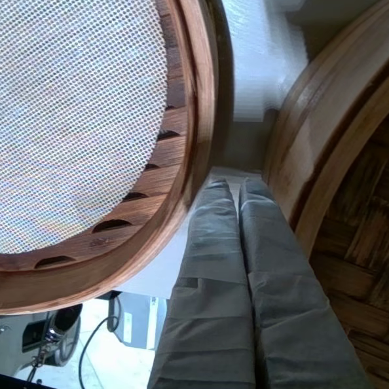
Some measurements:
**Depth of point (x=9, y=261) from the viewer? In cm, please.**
25.0 centimeters

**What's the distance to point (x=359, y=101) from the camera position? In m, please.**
0.124 meters

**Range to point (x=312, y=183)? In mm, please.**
134 millimeters

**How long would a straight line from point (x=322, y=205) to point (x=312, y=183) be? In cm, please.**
0.8 centimeters

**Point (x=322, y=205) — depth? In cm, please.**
13.7 centimeters

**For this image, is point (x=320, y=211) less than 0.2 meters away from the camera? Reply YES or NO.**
YES

